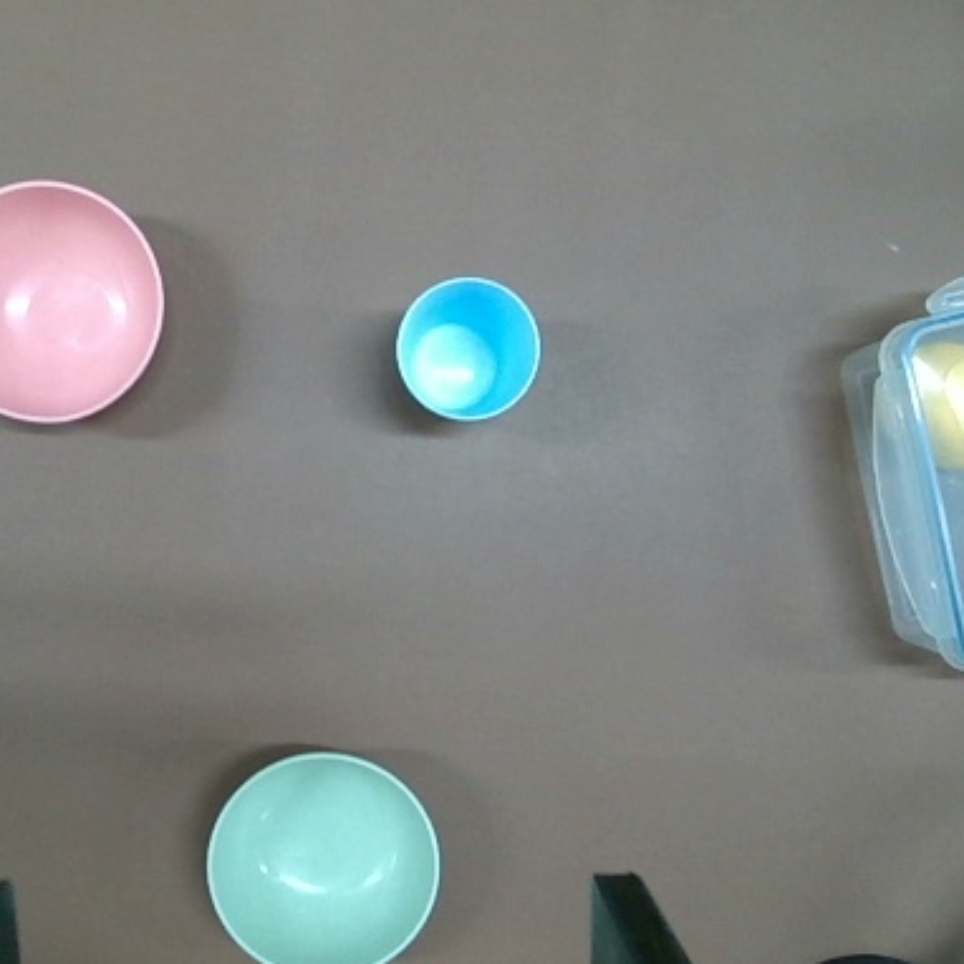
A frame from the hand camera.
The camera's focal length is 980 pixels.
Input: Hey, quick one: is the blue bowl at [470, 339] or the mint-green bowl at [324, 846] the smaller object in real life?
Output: the blue bowl
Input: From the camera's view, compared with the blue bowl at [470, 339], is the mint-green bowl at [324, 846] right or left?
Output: left
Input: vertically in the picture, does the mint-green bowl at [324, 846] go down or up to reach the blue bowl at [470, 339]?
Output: up
